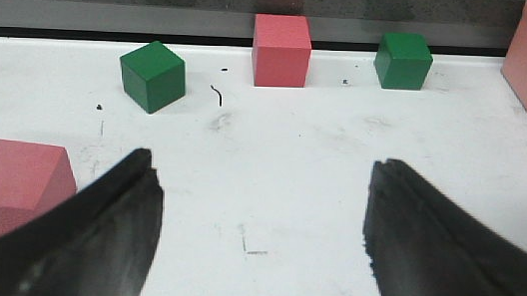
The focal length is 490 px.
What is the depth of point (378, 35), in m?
0.621
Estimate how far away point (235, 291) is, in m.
0.388
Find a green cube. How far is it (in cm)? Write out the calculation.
Pixel: (152, 71)
Edges: (139, 49), (169, 103)
Size in the image = sqrt((169 - 139)^2 + (103 - 49)^2) = 62 px
Real size: about 6.5 cm
Distance = focal length * real size / size in the image = 490 * 6.5 / 62 = 51.4 cm
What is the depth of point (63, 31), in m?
0.594
